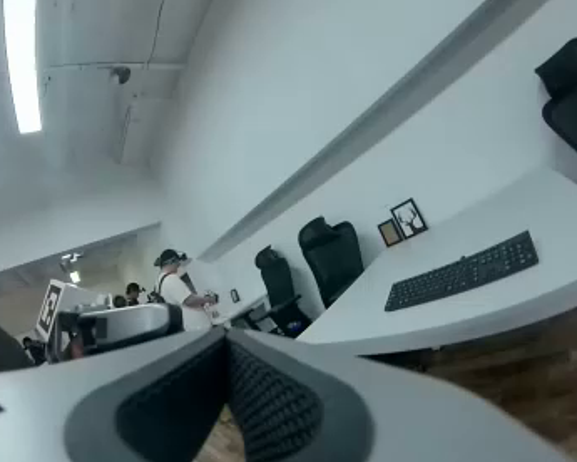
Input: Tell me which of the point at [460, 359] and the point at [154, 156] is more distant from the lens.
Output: the point at [154, 156]
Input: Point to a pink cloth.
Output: no pink cloth in this image
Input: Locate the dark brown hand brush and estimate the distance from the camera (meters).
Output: not visible
